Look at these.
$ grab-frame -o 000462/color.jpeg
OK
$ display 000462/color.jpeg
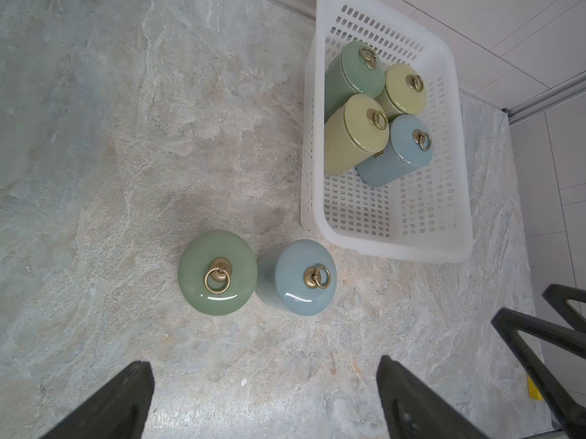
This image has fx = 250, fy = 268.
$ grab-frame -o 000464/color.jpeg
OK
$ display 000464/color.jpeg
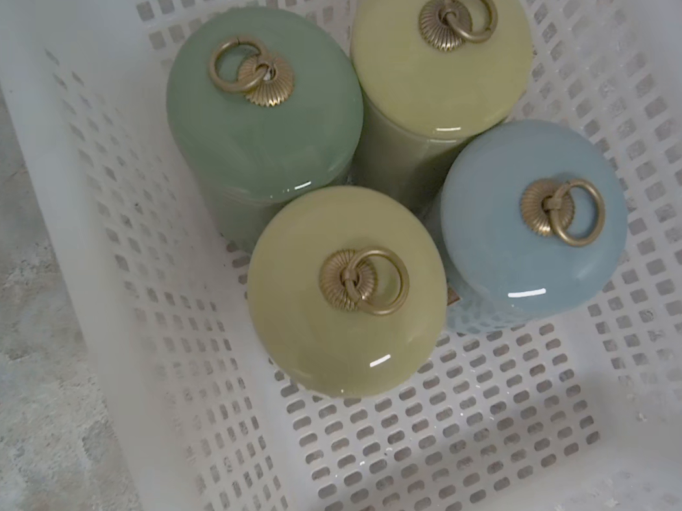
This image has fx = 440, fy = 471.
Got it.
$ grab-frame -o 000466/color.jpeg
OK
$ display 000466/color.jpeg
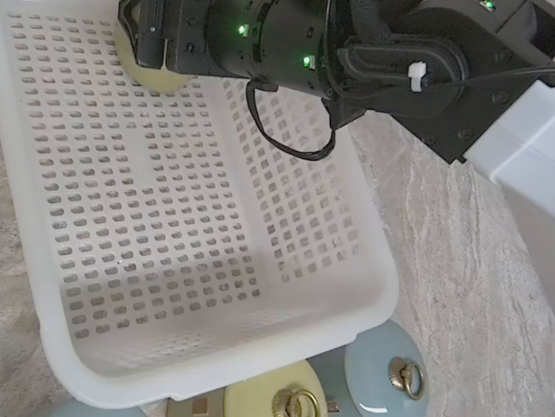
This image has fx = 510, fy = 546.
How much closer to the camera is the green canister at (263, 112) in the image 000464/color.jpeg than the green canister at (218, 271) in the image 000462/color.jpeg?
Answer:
1.6 inches
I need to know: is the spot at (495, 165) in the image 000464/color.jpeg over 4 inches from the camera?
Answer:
Yes
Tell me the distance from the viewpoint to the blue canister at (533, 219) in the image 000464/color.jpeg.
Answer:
Roughly 6.8 inches
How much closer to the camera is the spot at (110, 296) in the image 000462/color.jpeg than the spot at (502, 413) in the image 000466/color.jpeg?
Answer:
13.4 inches
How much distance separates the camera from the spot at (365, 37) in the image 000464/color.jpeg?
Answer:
Roughly 7.4 inches
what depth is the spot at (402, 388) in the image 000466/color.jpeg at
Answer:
Roughly 15.0 inches
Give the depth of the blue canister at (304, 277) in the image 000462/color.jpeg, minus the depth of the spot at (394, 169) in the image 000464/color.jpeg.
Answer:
2.1 inches
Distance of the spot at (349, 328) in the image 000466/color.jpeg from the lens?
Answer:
Roughly 13.9 inches
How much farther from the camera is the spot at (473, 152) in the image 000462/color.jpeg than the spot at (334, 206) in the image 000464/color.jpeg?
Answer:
17.5 inches
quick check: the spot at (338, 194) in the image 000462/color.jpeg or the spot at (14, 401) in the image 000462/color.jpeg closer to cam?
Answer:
The spot at (14, 401) in the image 000462/color.jpeg
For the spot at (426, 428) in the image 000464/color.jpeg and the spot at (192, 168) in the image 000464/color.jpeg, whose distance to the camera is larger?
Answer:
The spot at (426, 428) in the image 000464/color.jpeg
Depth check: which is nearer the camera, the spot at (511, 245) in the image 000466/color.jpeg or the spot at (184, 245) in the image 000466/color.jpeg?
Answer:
The spot at (184, 245) in the image 000466/color.jpeg
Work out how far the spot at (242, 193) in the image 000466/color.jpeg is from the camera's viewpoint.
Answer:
Roughly 18.3 inches
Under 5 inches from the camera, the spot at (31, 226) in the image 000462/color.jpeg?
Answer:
No
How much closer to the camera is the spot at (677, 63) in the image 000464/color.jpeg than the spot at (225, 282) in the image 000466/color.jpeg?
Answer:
9.1 inches
